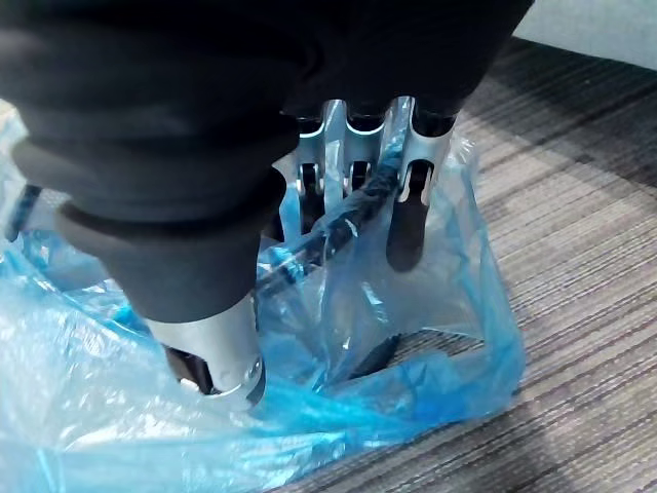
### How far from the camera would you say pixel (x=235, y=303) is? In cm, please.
Somewhere near 8.5 cm.

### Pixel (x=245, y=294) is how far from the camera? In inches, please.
Close to 3.4 in.

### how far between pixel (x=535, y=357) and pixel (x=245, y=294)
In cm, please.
It comes to 30.5 cm.

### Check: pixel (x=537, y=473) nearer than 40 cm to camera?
yes

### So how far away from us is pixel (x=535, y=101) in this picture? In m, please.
It's about 0.487 m away.

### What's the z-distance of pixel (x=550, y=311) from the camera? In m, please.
About 0.305 m from the camera.

